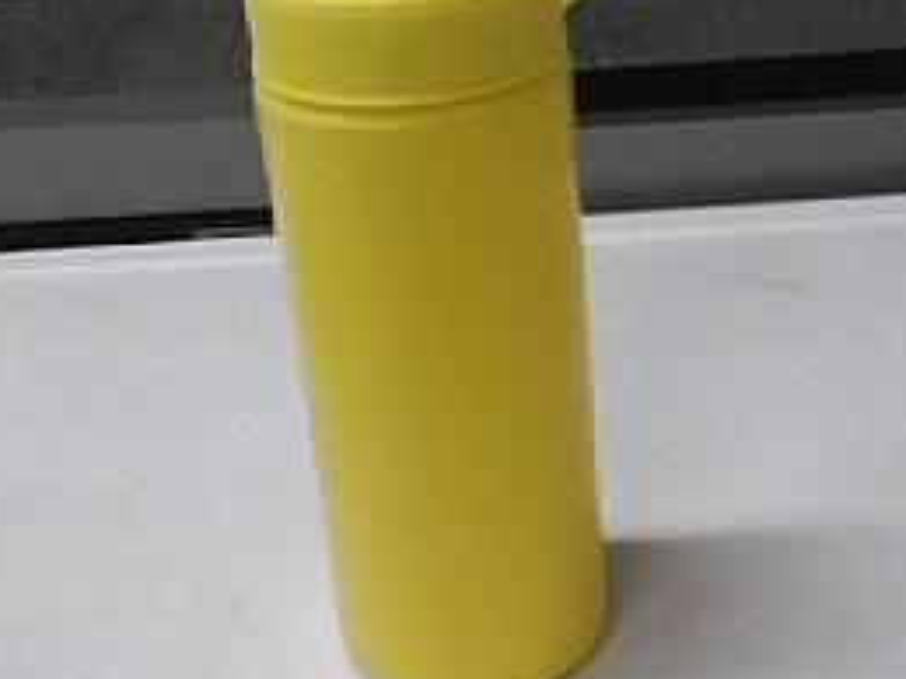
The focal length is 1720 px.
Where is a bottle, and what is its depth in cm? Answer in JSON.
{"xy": [411, 36], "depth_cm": 31.9}
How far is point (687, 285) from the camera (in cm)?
57.9
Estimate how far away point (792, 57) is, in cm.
63.2
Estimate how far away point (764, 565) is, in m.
0.44
